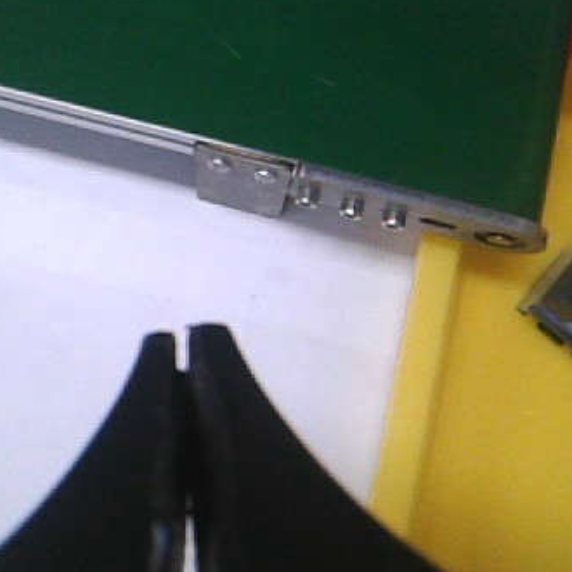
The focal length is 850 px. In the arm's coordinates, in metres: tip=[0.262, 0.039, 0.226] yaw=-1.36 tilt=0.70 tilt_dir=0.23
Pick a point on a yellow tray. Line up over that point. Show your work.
Yellow tray: at (545, 474)
Going straight down, the gripper lands at: (210, 440)
Error right in the picture ~ 0.118 m
Error up in the picture ~ -0.013 m
Picture right, in the arm's axes = (cos(yaw), sin(yaw)) = (cos(-1.36), sin(-1.36)) = (0.209, -0.978)
Picture up, in the arm's axes = (-sin(yaw), cos(yaw)) = (0.978, 0.209)
Move = error right * picture right + error up * picture up = 0.118 * (0.209, -0.978) + (-0.013) * (0.978, 0.209) = (0.012, -0.118) m
Target = tip + move = (0.262, 0.039) + (0.012, -0.118) = (0.274, -0.079) m
Distance to move = sqrt(0.012**2 + (-0.118)**2) = 0.119 m
Lined up to begin with (within 0.02 m)? 0.119 >= 0.02, so no
